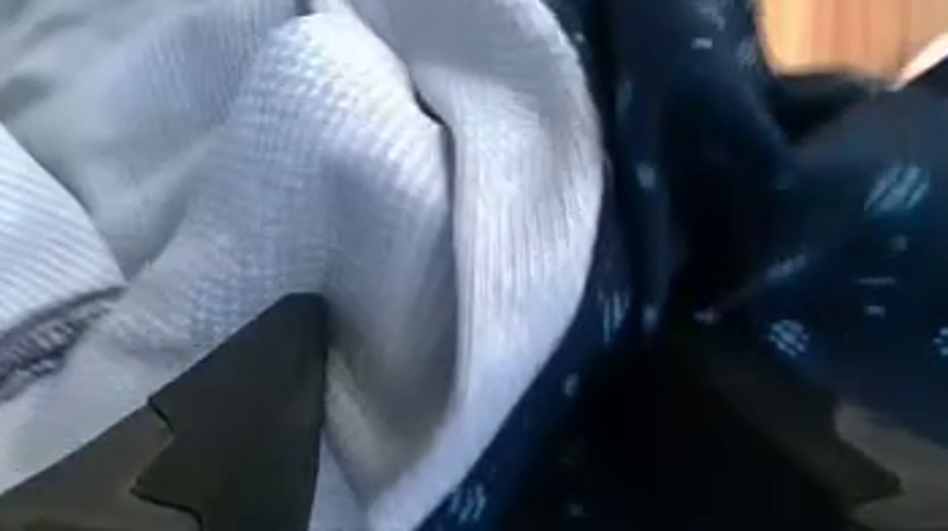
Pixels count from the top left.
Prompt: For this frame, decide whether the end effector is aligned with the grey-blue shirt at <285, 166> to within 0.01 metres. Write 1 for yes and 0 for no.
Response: 0

